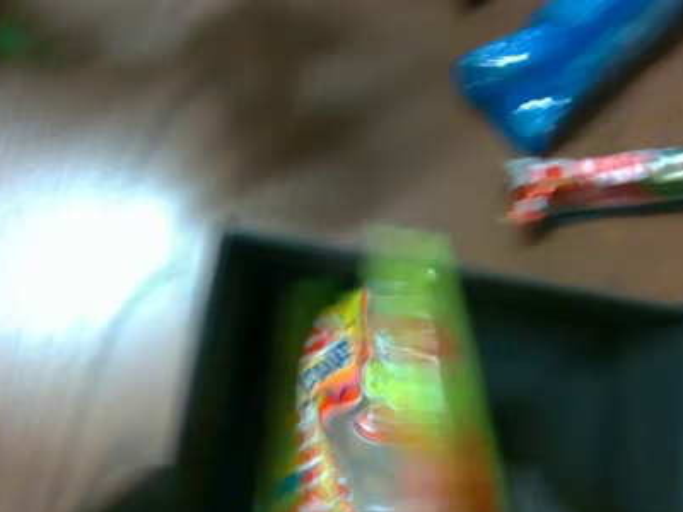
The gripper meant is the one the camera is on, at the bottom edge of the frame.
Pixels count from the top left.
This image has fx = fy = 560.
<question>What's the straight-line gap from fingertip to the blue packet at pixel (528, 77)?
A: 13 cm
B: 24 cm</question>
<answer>B</answer>
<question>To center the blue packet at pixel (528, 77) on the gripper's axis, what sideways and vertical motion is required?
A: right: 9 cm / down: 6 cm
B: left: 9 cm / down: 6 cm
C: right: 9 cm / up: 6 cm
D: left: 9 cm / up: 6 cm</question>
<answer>C</answer>
